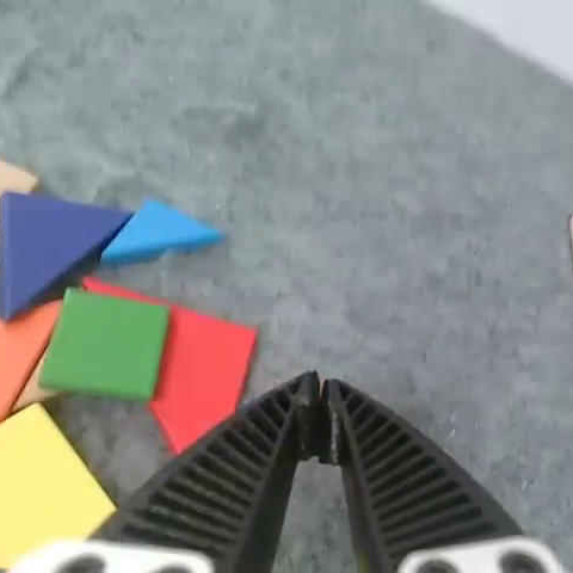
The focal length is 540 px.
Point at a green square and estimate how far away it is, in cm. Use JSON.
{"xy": [106, 345], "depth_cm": 19.6}
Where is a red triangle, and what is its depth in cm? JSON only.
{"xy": [208, 351], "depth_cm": 20.9}
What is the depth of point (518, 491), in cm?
23.3
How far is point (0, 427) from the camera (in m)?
0.173
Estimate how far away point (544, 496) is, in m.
0.238
